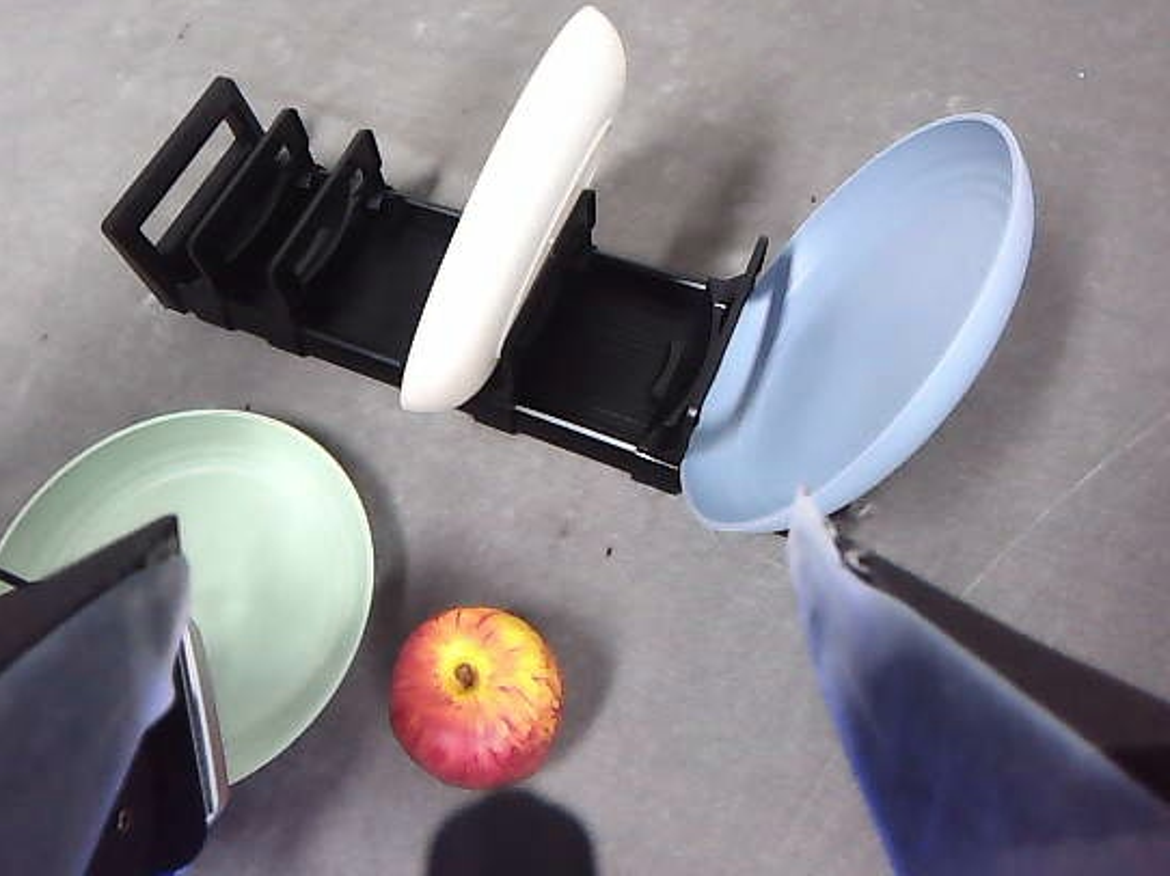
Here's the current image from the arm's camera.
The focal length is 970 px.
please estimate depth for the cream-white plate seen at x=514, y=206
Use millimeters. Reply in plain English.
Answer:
The z-distance from the camera to the cream-white plate seen at x=514, y=206 is 356 millimeters.
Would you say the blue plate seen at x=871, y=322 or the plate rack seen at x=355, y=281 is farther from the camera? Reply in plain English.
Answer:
For the blue plate seen at x=871, y=322 versus the plate rack seen at x=355, y=281, the deeper object is the plate rack.
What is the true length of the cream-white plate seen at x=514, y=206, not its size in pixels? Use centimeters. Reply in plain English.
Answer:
The maximum extent of the cream-white plate seen at x=514, y=206 is roughly 18.0 centimeters.
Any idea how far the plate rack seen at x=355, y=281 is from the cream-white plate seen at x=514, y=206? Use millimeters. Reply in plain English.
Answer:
The vector from the plate rack seen at x=355, y=281 to the cream-white plate seen at x=514, y=206 has a length of 232 millimeters.
